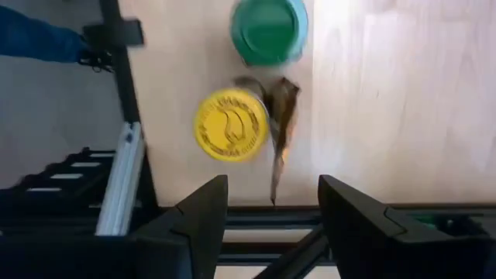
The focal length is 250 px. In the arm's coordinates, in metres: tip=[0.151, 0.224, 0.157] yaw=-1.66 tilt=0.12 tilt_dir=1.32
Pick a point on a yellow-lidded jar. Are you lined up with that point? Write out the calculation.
Yellow-lidded jar: pixel (231, 126)
Going straight down, the gripper lands at: (276, 129)
Error right in the image ≈ -0.029 m
Error up in the image ≈ 0.007 m
Image right, in the arm's axes = (cos(yaw), sin(yaw)) = (cos(-1.66), sin(-1.66)) = (-0.089, -0.996)
Image up, in the arm's axes = (-sin(yaw), cos(yaw)) = (0.996, -0.089)
Move = error right × image right + error up × image up = -0.029 × (-0.089, -0.996) + 0.007 × (0.996, -0.089) = (0.010, 0.028) m
Target = tip + move = (0.151, 0.224) + (0.010, 0.028) = (0.161, 0.252) m
Length of the move = √(0.010² + 0.028²) = 0.030 m
Lined up (within 0.02 m)? 0.030 ≥ 0.02, so no
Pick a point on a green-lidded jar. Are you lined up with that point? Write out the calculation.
Green-lidded jar: pixel (269, 22)
Going straight down, the gripper lands at: (276, 129)
Error right in the image ≈ -0.007 m
Error up in the image ≈ 0.070 m
Image right, in the arm's axes = (cos(yaw), sin(yaw)) = (cos(-1.66), sin(-1.66)) = (-0.089, -0.996)
Image up, in the arm's axes = (-sin(yaw), cos(yaw)) = (0.996, -0.089)
Move = error right × image right + error up × image up = -0.007 × (-0.089, -0.996) + 0.070 × (0.996, -0.089) = (0.070, 0.001) m
Target = tip + move = (0.151, 0.224) + (0.070, 0.001) = (0.221, 0.225) m
Length of the move = √(0.070² + 0.001²) = 0.070 m
Lined up (within 0.02 m)? 0.070 ≥ 0.02, so no
